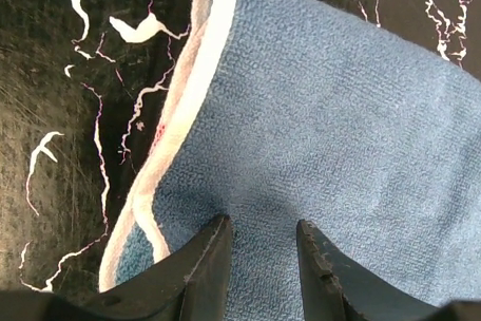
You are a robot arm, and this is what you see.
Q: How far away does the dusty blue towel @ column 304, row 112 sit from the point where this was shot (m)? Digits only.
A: 0.142
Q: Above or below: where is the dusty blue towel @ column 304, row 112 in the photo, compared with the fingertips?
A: above
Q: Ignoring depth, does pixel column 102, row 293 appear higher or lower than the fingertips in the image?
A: lower
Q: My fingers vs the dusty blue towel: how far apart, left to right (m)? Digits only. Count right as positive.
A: +0.014
